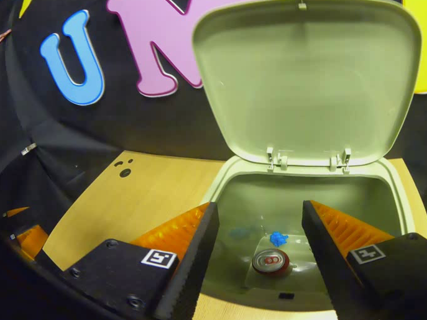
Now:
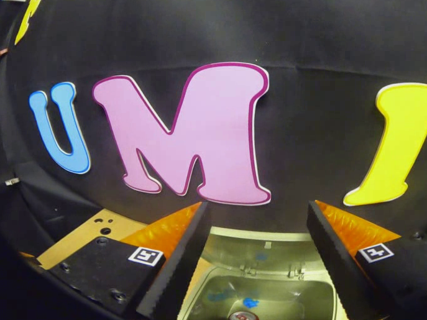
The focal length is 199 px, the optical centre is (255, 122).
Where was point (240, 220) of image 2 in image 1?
hidden
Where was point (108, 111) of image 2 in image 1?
[122, 17]
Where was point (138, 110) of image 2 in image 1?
[153, 3]
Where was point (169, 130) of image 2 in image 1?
[184, 12]
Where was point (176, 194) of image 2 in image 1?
[193, 87]
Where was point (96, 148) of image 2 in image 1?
[109, 63]
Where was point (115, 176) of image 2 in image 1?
[129, 86]
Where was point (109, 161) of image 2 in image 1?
[122, 72]
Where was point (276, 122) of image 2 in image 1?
out of view
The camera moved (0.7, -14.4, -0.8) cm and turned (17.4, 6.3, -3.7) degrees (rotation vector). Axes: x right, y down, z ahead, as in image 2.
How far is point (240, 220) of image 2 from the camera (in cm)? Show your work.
Match in image 1: hidden, so can't triangulate
Depth by eye ~ 41.1 cm
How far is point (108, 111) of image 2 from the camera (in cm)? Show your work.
Match in image 1: (122, 17)
Lens distortion: too large to triangulate
Depth by eye ~ 31.4 cm
